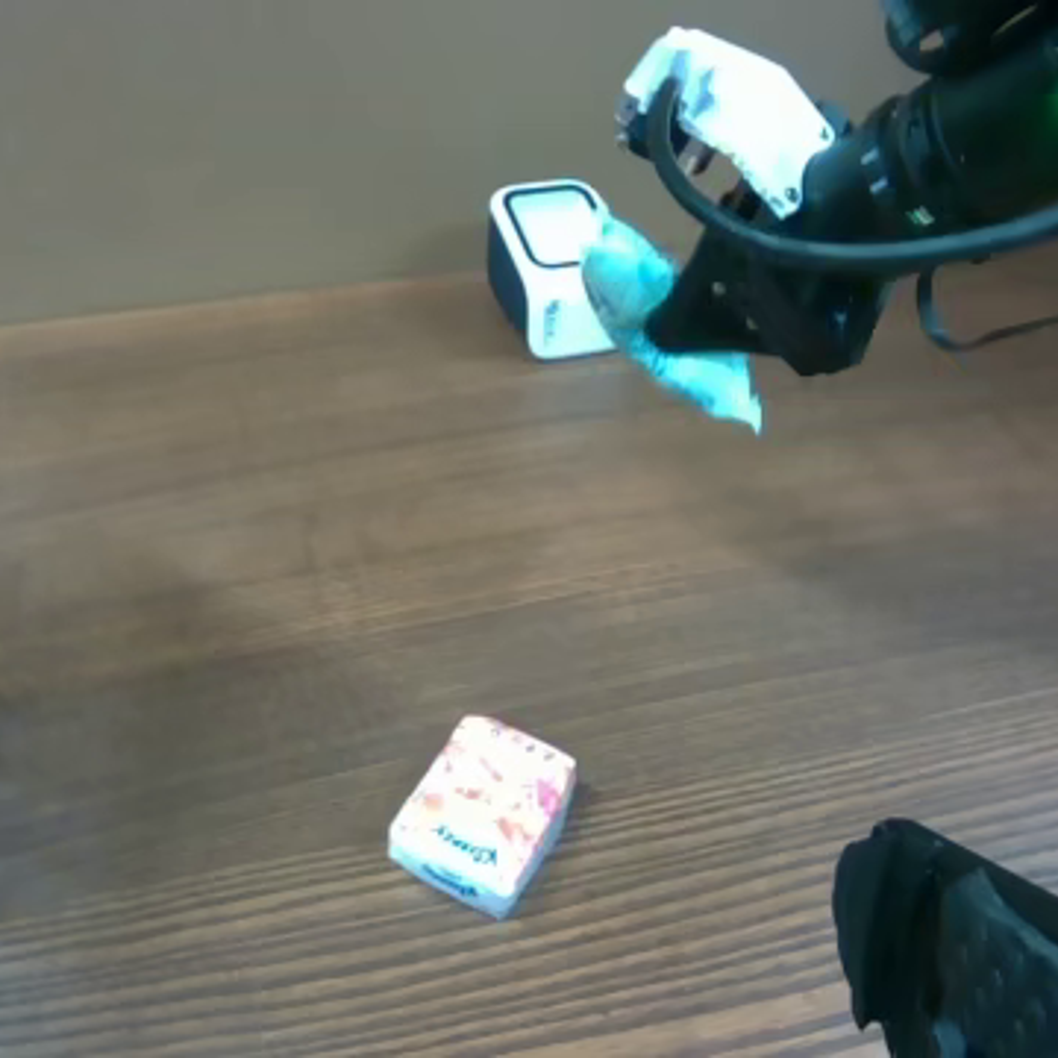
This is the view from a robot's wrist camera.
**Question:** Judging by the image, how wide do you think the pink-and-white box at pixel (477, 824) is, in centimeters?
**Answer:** 6.0

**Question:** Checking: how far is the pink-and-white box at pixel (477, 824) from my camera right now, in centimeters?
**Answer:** 39.6

